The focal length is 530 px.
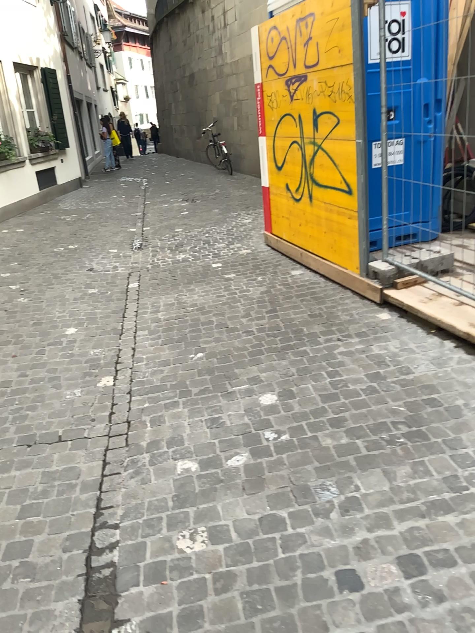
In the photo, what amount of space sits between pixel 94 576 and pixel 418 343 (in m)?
2.23

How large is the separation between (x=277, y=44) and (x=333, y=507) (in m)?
4.17

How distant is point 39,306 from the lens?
14.6ft

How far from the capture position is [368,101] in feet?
14.1

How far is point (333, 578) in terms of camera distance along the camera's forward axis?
5.64 ft

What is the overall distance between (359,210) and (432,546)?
2.64 m

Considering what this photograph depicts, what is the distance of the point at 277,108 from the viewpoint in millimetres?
4965

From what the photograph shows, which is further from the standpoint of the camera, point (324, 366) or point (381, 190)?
point (381, 190)

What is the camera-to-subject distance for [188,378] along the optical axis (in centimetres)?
314

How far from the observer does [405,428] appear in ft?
7.99

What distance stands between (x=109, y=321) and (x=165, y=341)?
0.67m

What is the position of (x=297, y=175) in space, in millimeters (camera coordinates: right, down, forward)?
(550, -1219, 4785)

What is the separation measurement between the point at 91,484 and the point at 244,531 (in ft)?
2.47

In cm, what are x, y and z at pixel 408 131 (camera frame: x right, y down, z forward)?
(147, -153, 451)

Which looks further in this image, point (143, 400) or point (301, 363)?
point (301, 363)

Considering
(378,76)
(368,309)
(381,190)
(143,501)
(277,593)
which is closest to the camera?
(277,593)

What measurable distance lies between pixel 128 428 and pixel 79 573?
906 millimetres

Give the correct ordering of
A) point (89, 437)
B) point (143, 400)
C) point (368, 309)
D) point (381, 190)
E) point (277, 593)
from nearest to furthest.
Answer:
point (277, 593)
point (89, 437)
point (143, 400)
point (368, 309)
point (381, 190)

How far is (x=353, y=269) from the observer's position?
4129mm

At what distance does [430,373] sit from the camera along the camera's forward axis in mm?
2869

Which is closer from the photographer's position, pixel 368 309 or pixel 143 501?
pixel 143 501

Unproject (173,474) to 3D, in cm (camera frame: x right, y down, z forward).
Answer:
(-28, 73, 232)

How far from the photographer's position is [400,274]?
3904 millimetres
